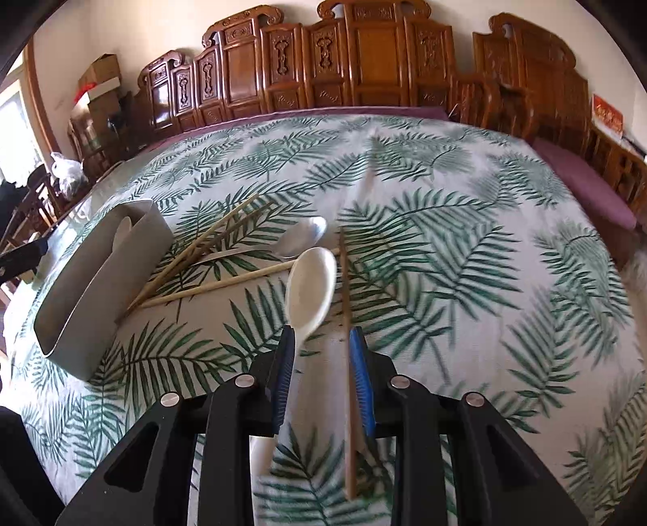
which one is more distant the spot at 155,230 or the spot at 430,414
The spot at 155,230
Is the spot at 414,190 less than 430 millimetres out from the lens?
Yes
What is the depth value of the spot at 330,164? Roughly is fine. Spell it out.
Three hundred eleven millimetres
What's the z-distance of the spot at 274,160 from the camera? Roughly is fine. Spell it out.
Three hundred forty-six millimetres
